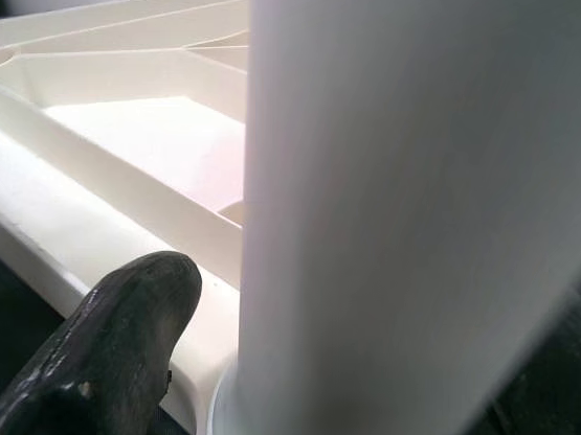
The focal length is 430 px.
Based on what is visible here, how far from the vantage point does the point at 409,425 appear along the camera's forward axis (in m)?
0.06

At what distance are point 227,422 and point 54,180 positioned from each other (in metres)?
0.14

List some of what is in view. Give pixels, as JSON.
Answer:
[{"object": "leg", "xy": [397, 208]}]

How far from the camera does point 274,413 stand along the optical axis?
2.76 inches

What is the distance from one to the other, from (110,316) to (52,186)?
13.3cm

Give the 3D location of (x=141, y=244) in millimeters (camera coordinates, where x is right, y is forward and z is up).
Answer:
(-53, 151, -10)

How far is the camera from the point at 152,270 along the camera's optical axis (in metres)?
0.08

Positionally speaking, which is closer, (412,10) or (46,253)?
(412,10)

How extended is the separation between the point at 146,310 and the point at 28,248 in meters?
0.09

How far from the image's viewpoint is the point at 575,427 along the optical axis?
61 mm

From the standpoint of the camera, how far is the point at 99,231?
0.16 metres

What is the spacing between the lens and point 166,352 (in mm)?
74

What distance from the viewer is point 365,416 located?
2.40 inches

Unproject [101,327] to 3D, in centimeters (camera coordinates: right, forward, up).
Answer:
(-2.9, 6.3, -1.7)

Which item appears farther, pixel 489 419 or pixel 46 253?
pixel 46 253

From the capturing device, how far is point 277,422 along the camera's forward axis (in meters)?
0.07
